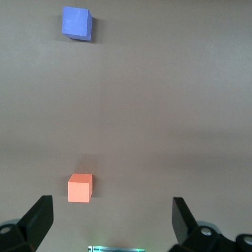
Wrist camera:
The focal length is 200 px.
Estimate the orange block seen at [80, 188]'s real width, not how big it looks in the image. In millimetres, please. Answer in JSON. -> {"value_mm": 71}
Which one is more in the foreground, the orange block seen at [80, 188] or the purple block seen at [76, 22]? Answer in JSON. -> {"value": "purple block"}
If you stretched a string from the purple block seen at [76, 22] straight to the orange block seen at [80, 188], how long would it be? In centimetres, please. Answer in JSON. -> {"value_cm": 44}
